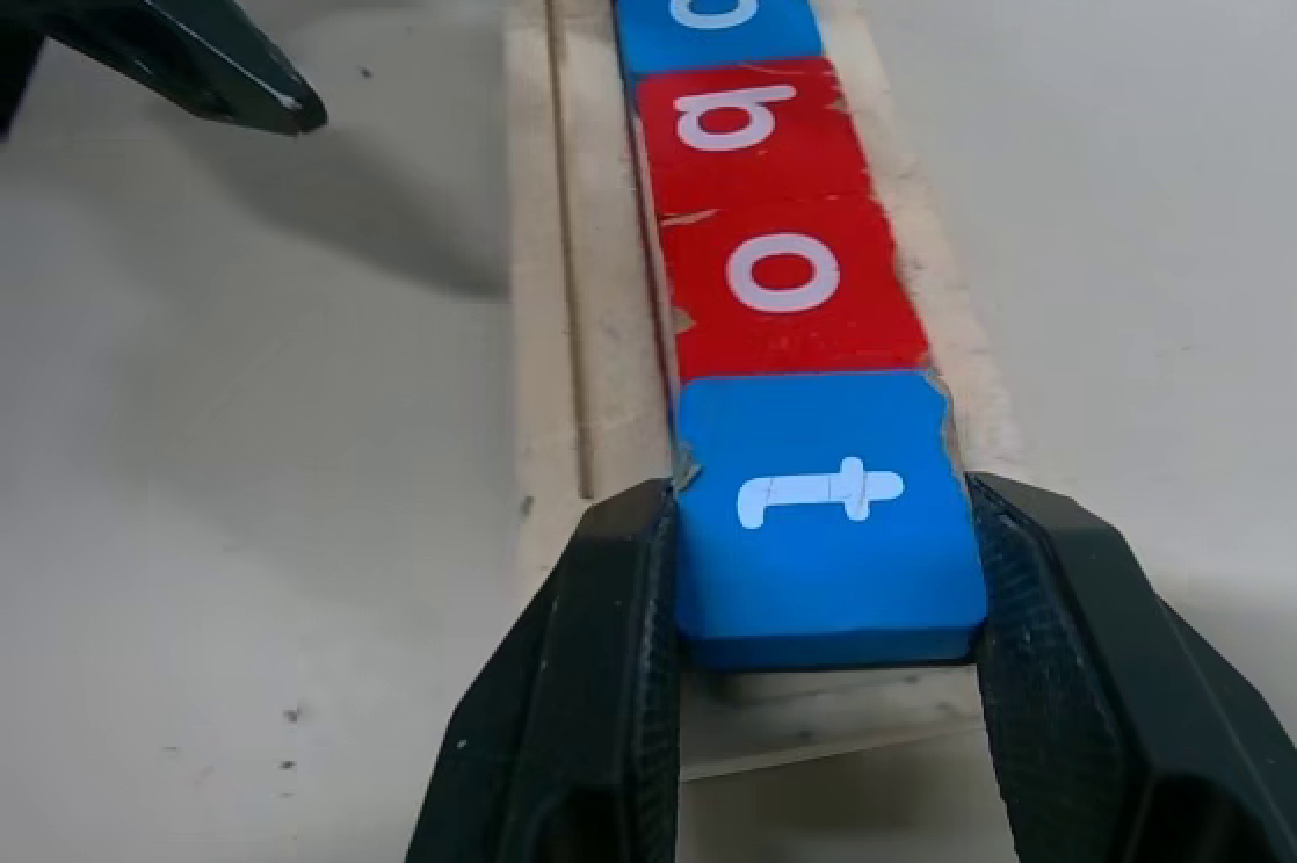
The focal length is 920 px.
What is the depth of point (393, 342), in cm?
12.4
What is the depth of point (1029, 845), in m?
0.076
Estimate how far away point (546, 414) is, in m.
0.113
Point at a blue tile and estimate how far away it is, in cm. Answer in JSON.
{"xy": [827, 523], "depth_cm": 8.9}
